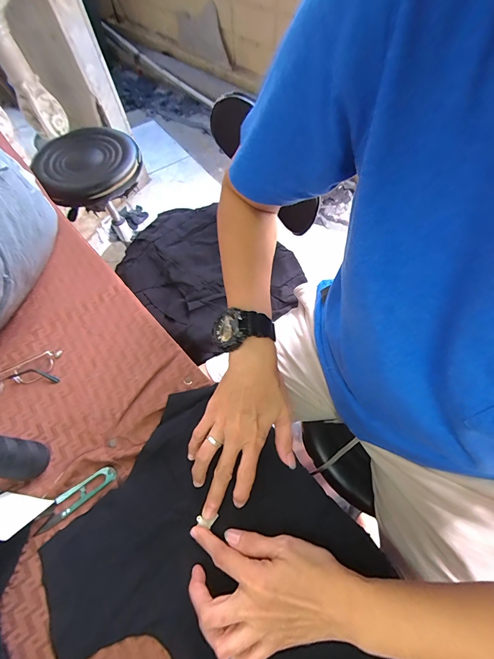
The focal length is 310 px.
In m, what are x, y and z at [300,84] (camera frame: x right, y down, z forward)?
(0.037, -0.170, 0.215)

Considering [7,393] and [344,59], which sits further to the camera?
[7,393]

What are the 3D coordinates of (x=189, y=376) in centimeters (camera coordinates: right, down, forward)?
(-8.0, 6.5, 42.7)

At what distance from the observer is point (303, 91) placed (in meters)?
0.214

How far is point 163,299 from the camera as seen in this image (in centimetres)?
65.9

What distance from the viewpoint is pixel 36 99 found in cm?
110.2

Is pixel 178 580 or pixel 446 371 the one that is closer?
pixel 446 371

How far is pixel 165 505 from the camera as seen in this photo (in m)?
0.347

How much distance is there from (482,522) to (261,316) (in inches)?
15.03

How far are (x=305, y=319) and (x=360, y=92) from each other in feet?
1.245

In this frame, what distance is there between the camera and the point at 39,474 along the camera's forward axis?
37.1 cm

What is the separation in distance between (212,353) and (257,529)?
1.031 ft

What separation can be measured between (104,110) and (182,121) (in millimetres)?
726

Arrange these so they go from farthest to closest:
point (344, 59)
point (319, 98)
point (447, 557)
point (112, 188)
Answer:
point (112, 188), point (447, 557), point (319, 98), point (344, 59)

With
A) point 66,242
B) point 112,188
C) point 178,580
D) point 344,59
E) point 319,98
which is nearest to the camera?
point 344,59

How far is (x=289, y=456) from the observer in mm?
355

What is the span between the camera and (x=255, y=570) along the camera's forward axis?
0.290 metres

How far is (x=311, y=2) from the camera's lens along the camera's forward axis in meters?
0.192

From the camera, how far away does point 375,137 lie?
0.638ft

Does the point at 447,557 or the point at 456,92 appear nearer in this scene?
the point at 456,92

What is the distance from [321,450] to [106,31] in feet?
9.289

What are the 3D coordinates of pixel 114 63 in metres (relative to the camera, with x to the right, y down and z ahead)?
(-0.853, -1.710, 1.990)

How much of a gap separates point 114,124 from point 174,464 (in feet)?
4.566
